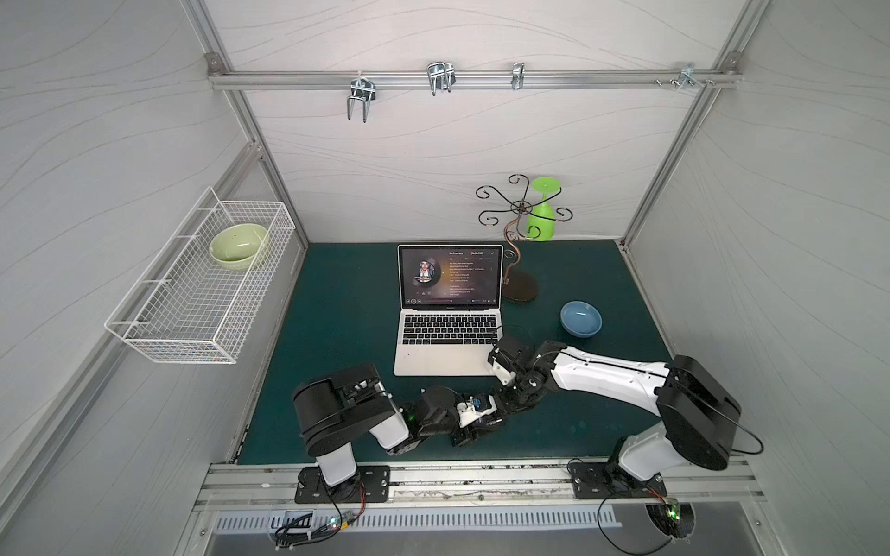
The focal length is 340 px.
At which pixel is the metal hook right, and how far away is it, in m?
(688, 68), 0.780 m
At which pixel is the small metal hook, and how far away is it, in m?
(517, 80), 0.795 m
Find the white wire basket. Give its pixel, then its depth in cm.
(200, 297), 69.6 cm
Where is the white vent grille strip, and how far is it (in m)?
(281, 520), 0.714 m
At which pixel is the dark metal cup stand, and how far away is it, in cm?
(521, 287), 109.9 cm
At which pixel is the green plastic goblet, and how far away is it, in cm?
(541, 218), 85.7 cm
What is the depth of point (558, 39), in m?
0.78
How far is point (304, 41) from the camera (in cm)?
78.8
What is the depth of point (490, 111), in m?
0.91
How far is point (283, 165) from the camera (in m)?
1.02
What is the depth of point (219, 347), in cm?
56.0
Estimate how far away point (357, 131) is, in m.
0.95
